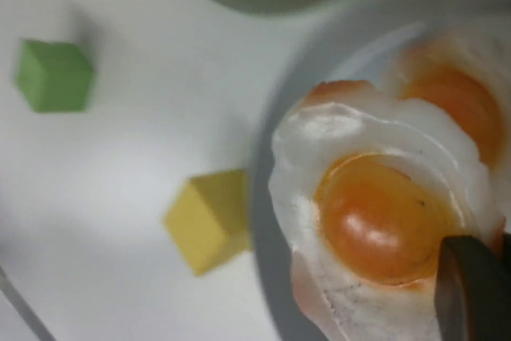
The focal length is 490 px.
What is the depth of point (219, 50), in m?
0.26
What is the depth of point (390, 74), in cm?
19.0
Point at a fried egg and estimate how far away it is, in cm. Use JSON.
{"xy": [506, 70], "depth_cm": 15.9}
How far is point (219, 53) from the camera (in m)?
0.26
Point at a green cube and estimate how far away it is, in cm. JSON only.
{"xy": [55, 69], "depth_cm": 30.9}
